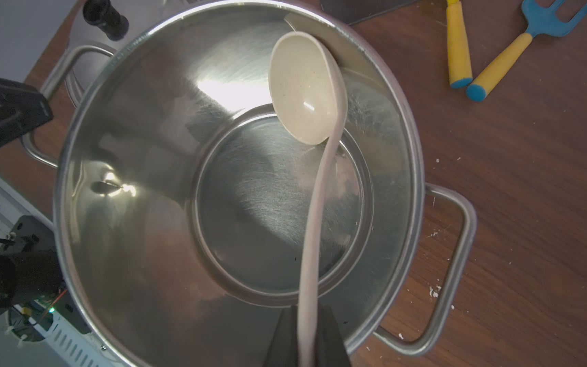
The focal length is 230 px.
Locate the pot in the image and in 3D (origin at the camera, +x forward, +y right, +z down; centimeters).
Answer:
(419, 160), at (14.1, 7.7, -1.3)

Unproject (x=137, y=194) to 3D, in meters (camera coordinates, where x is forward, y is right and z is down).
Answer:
(0.235, -0.158, 0.010)

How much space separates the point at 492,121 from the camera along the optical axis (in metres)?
0.30

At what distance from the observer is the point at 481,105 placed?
0.31m

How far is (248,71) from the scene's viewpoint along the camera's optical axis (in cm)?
23.7

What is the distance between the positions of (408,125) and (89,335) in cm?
49.6

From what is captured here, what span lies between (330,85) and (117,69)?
16.8 cm

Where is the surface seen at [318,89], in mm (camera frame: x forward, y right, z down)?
(189, 21, -71)

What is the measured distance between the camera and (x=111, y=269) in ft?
0.64

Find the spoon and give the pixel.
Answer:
(316, 204)

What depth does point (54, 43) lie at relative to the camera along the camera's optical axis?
17.94 inches

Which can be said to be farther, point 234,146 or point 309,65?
point 234,146

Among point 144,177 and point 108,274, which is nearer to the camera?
point 108,274

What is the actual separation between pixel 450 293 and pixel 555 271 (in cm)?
26.3

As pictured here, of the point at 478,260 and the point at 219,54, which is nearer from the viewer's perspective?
the point at 219,54

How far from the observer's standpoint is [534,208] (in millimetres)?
279

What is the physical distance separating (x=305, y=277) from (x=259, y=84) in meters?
0.21

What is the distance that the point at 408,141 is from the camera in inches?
5.73

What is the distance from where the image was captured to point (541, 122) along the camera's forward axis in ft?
0.96
